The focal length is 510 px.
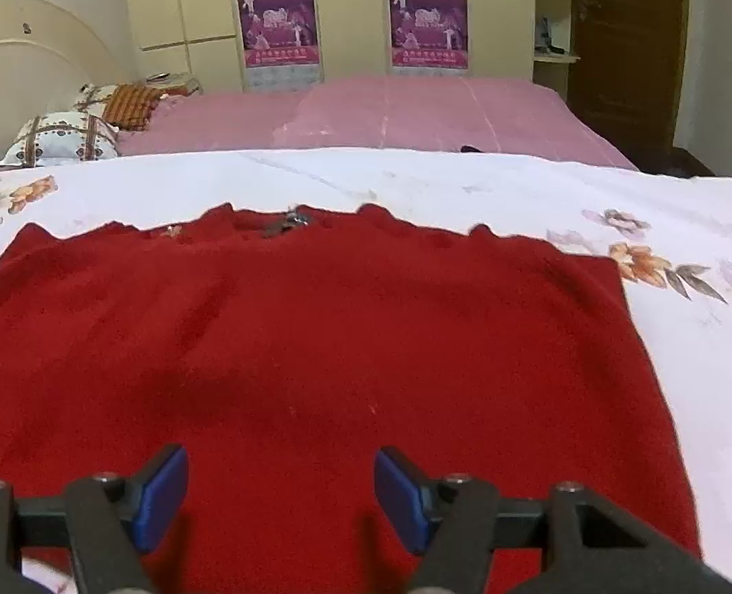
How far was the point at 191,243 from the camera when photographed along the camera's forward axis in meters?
0.348

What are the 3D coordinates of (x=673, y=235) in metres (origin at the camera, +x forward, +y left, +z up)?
(0.377, -0.263, 0.056)

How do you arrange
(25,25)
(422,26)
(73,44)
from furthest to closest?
(422,26)
(73,44)
(25,25)

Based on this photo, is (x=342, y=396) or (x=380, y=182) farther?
(x=380, y=182)

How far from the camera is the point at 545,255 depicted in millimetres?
296

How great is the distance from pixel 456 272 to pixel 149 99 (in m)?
1.948

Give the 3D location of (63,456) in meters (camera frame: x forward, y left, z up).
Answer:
(0.164, 0.114, -0.061)

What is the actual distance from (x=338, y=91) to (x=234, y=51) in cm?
95.7

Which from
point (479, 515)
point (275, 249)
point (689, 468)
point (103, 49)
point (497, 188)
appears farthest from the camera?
point (103, 49)

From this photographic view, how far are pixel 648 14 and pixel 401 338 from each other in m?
3.267

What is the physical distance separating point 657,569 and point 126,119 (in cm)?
199.5

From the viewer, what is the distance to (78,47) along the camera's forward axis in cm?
174.3

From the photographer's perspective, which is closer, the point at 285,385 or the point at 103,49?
the point at 285,385

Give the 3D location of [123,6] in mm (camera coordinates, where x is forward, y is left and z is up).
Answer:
(2118, 1169, 1536)

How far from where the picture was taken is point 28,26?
1.412m

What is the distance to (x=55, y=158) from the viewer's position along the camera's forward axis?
1242 mm

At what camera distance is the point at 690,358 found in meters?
0.260

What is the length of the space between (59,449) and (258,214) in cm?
25.6

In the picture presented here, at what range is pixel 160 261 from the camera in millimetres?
304

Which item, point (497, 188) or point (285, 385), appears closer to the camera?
point (285, 385)

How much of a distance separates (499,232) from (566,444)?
0.208 meters

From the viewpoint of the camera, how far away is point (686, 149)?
9.376 feet

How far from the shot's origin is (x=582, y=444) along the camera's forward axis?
0.198 meters
